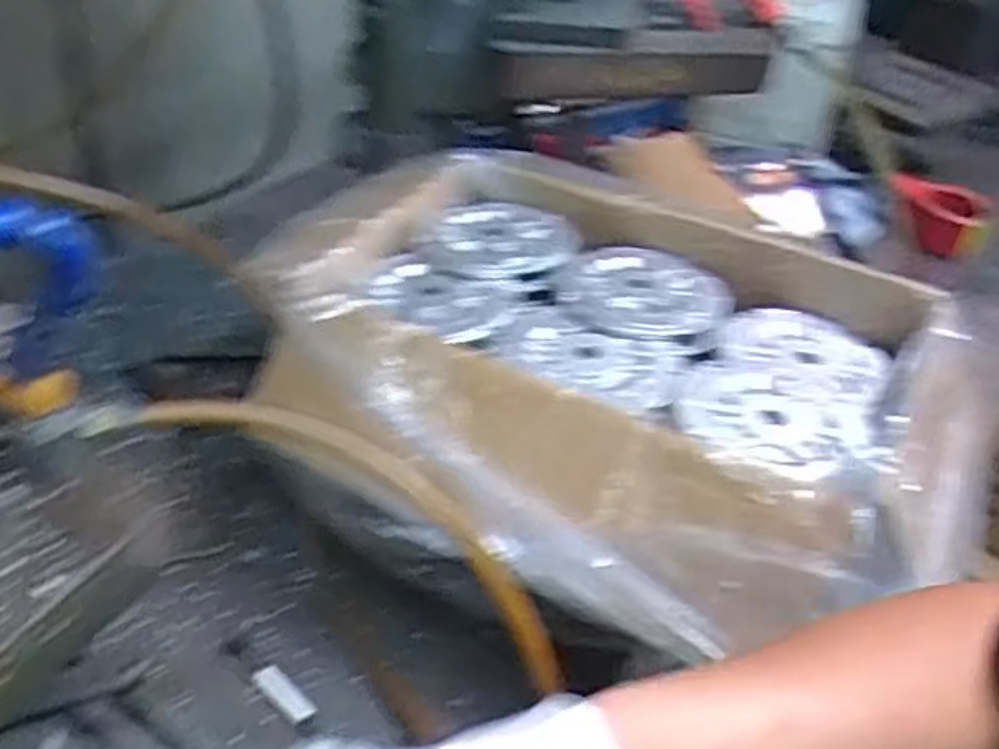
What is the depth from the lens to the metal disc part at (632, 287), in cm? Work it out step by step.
Opposite edges: (553, 282), (733, 308)
Real size parallel to the image plane ≈ 15.1 cm
Size in pixels = √((733 - 553)² + (308 - 282)²) = 182 px
Focal length ≈ 920 px
Depth = focal length × real size / size in pixels = 920 × 15.1 / 182 = 76.3 cm
